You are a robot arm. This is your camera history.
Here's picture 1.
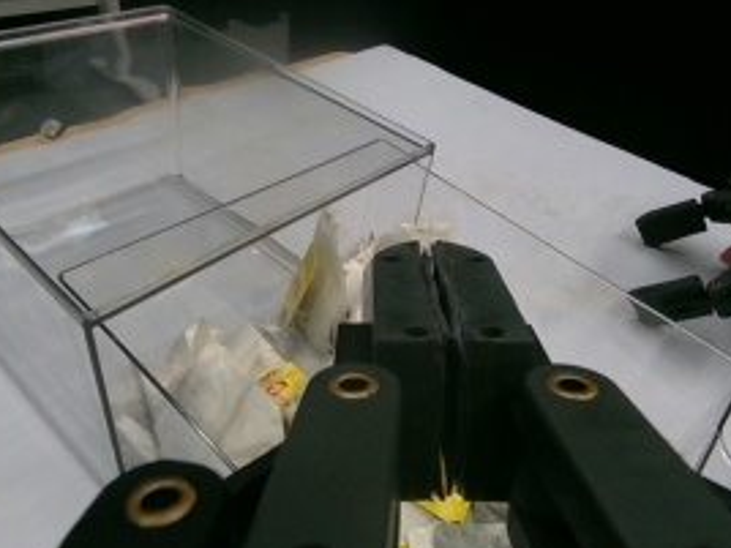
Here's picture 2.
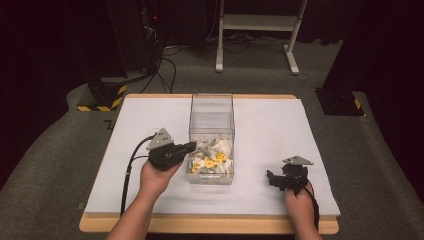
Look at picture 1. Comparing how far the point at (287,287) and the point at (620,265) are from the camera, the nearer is the point at (287,287).
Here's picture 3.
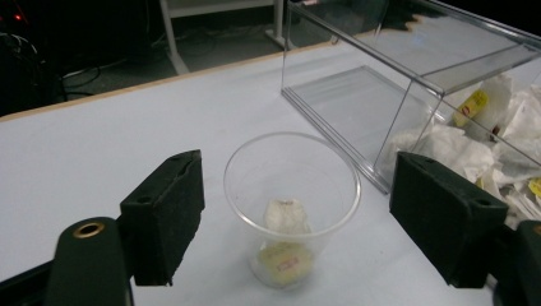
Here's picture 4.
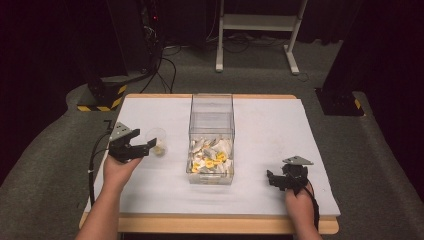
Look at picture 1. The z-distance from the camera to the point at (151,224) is 35.3 centimeters.
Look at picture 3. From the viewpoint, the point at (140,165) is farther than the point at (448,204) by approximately 19.5 centimeters.
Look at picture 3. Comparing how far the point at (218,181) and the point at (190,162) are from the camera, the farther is the point at (218,181).
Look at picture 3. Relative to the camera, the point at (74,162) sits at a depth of 26.6 centimeters.
